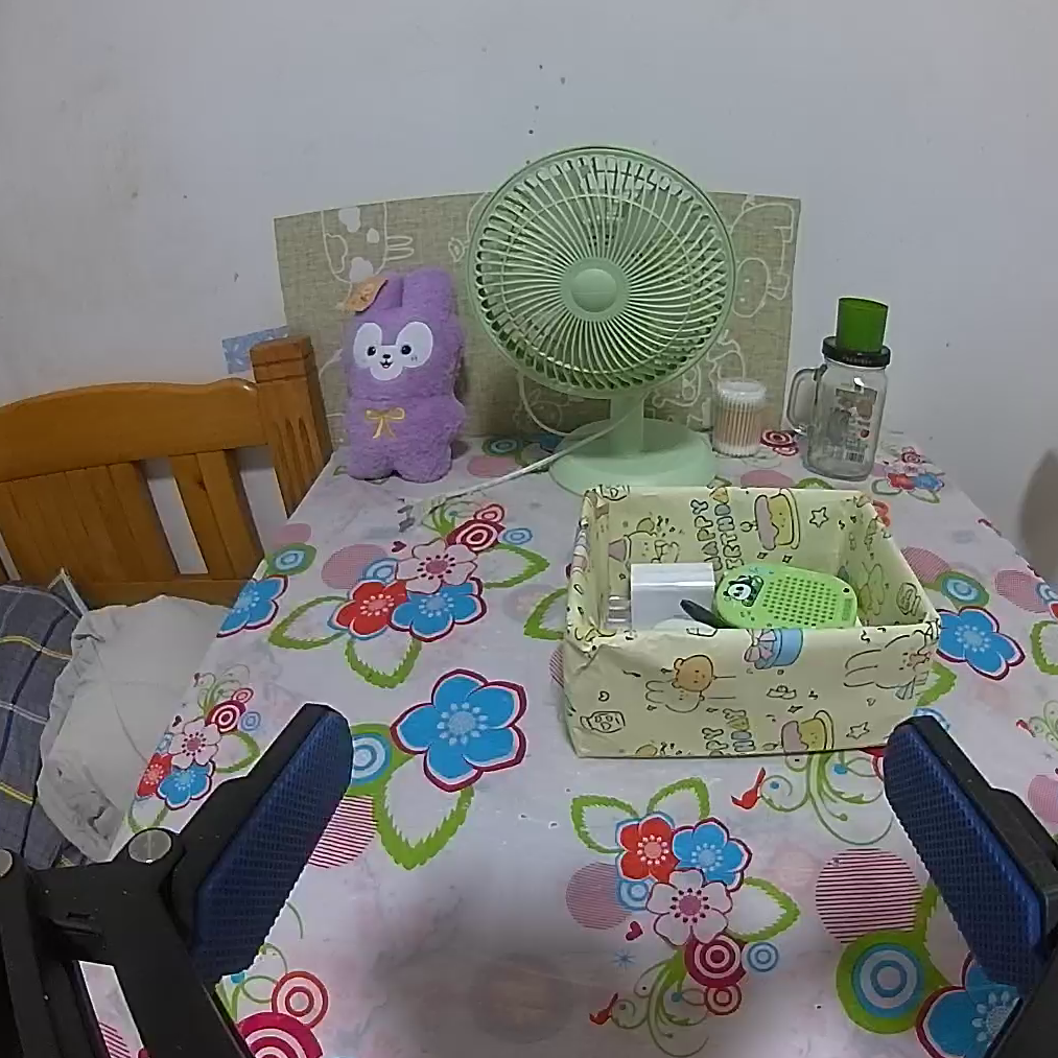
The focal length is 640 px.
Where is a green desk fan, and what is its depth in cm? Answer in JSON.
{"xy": [597, 261], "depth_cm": 46.1}
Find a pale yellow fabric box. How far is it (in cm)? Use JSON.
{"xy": [697, 690], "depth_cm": 31.7}
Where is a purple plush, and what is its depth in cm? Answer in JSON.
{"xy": [406, 413], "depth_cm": 62.9}
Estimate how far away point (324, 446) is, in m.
0.72
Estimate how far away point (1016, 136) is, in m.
0.60
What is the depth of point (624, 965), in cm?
25.0
